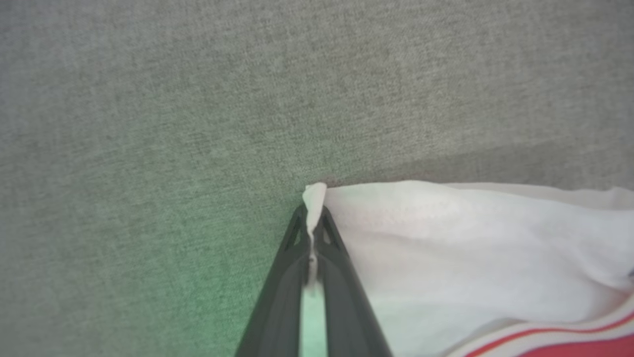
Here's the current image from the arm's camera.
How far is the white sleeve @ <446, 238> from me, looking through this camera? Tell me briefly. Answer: Roughly 96 mm from the viewpoint.
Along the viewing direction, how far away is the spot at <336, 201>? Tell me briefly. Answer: About 94 mm from the camera.
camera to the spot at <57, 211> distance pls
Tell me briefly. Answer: It's 92 mm away.
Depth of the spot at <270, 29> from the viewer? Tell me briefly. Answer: Maybe 94 mm.
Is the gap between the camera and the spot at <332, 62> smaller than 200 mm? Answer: yes
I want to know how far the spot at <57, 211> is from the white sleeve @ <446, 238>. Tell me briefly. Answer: Looks like 155 mm.
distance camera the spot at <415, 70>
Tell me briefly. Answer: Depth: 95 mm.
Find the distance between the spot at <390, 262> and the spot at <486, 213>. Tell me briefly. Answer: 42 mm or so.
